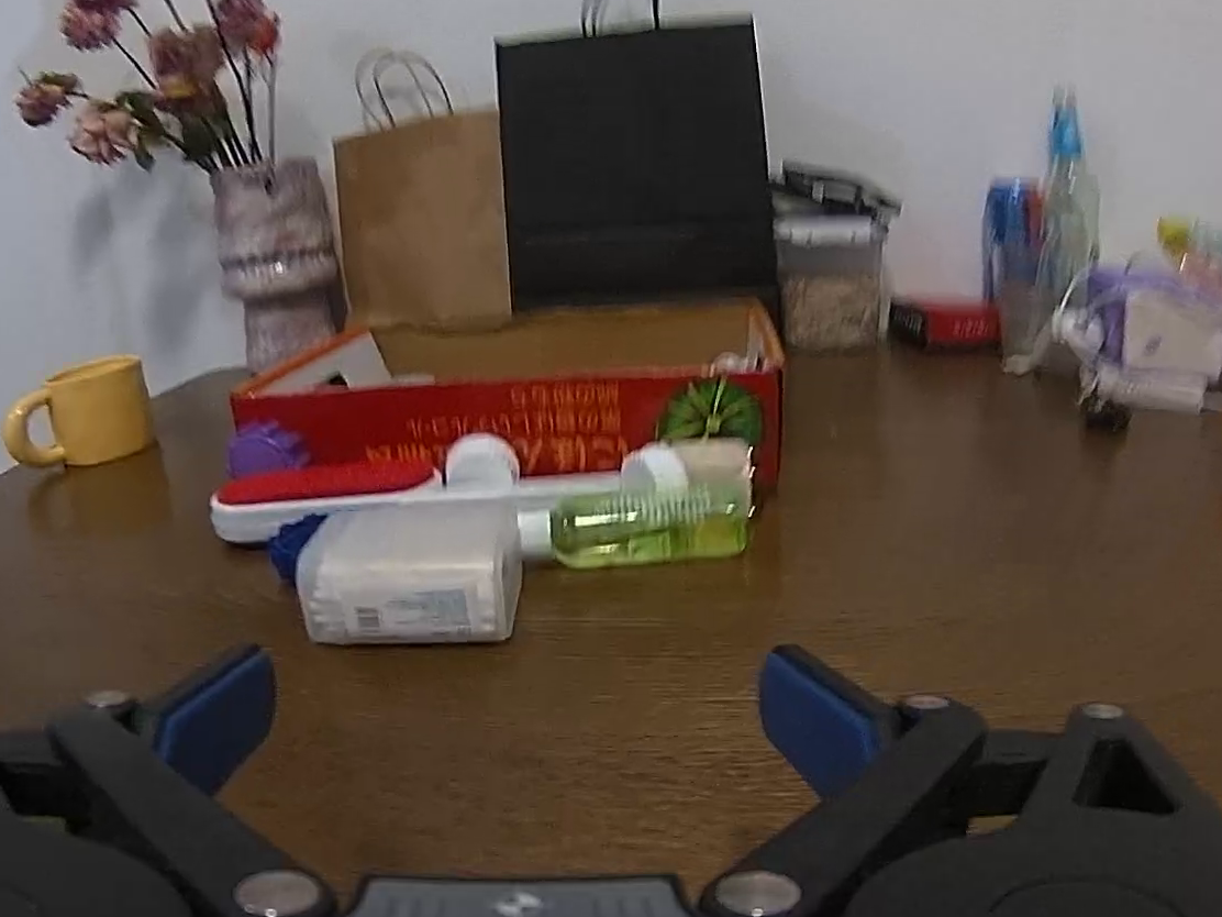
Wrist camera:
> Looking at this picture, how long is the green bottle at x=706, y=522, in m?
About 0.092 meters.
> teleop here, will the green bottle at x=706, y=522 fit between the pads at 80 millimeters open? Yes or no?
Yes.
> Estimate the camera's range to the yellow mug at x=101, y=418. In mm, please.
About 631 millimeters.
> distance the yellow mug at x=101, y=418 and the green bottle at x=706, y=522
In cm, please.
About 51.9 centimeters.
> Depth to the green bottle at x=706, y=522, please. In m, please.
About 0.367 meters.
